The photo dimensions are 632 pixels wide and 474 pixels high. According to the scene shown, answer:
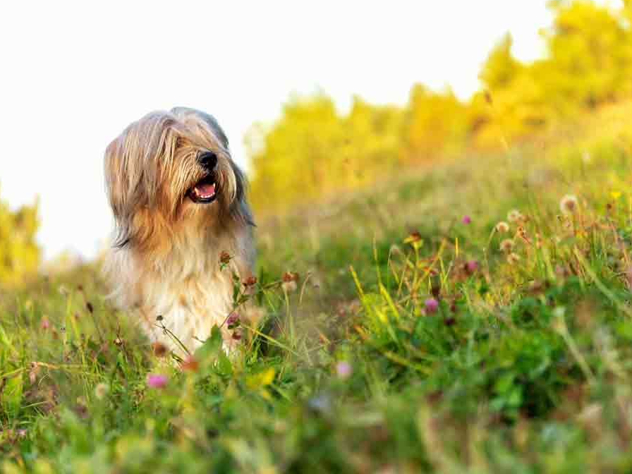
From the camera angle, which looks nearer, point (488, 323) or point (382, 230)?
point (488, 323)

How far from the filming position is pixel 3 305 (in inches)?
221

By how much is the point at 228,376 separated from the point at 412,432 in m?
1.25

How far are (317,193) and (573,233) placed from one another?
18135 millimetres

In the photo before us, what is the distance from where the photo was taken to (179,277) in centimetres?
430

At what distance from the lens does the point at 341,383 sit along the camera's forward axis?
2154mm

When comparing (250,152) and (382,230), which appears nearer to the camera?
(382,230)

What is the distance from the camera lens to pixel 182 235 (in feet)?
14.0

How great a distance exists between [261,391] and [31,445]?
3.36 ft

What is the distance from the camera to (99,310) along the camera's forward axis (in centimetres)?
515

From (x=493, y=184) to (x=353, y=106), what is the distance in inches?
1397

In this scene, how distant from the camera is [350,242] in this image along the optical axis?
7225mm

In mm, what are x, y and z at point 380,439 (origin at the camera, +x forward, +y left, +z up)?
(1743, -166, -523)

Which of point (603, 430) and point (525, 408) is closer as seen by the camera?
point (603, 430)

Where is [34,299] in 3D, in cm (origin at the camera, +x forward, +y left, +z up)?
(610, 256, -57)

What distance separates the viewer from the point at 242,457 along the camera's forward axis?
1568 millimetres

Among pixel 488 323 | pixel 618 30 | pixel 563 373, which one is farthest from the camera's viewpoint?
pixel 618 30

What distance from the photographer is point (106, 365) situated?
12.4 feet

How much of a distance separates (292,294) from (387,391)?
279 centimetres

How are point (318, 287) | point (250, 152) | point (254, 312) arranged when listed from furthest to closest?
point (250, 152)
point (318, 287)
point (254, 312)

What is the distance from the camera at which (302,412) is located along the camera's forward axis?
1.80 meters

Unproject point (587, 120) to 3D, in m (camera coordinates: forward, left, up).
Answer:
(17.88, -7.11, 3.04)

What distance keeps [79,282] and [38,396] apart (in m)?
3.93
